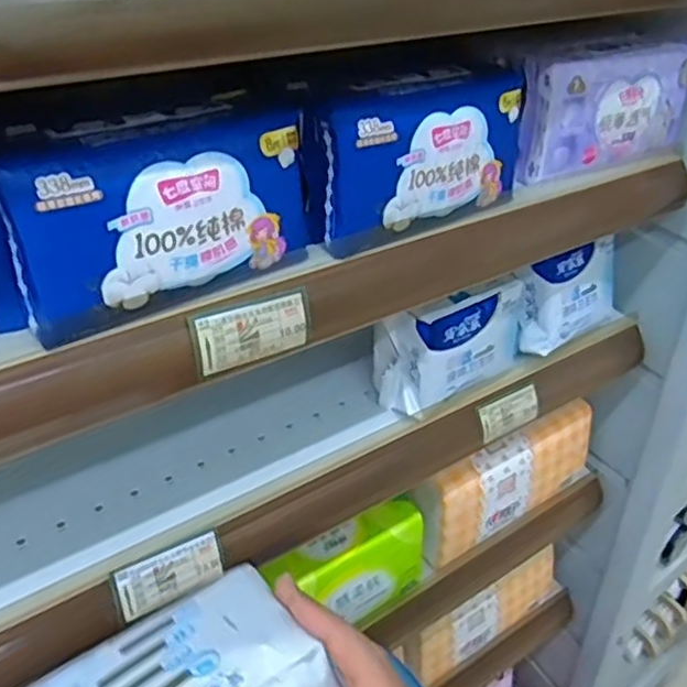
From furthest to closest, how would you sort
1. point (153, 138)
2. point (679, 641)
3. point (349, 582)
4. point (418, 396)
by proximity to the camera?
point (679, 641) > point (349, 582) > point (418, 396) > point (153, 138)

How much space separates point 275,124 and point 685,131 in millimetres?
402

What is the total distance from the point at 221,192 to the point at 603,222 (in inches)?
15.95

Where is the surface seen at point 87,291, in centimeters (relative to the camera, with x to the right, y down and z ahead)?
(-11.3, -2.5, 32.9)

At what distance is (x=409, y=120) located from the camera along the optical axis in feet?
1.245

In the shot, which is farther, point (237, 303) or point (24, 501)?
point (24, 501)

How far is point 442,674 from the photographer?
2.483 feet

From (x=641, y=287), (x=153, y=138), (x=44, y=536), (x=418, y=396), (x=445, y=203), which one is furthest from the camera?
(x=641, y=287)

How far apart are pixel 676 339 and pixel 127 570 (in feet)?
1.649

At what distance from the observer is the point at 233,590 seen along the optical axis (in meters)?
0.370

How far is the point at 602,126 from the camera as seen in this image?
48.4 centimetres

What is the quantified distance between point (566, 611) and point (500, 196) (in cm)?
63.4

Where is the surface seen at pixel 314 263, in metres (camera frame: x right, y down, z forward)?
(-0.016, -0.047, 0.405)

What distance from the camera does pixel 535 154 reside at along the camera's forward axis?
0.478m

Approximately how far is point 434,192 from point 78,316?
20.4 cm

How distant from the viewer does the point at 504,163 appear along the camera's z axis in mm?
436

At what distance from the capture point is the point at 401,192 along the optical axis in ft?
1.298

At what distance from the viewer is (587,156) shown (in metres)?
0.493

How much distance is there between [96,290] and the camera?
330 millimetres

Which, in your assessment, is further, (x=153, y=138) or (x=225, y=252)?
(x=225, y=252)

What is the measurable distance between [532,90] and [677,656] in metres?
1.088

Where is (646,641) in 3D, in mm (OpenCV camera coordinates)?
(462, 447, 1090)

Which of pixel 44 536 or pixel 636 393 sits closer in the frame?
pixel 44 536
